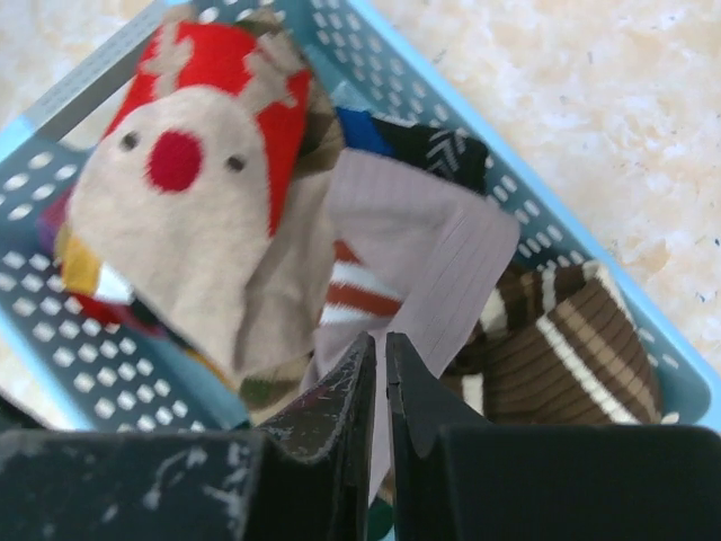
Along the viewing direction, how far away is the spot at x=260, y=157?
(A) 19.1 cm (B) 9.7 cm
(A) 19.1 cm
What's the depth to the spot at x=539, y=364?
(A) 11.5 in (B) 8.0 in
(B) 8.0 in
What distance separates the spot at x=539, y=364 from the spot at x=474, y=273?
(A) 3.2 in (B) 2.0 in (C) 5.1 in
(B) 2.0 in
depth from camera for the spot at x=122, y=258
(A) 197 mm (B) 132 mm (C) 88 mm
(A) 197 mm
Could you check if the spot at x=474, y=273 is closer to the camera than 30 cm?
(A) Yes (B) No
(A) Yes
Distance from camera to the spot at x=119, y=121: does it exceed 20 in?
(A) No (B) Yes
(A) No
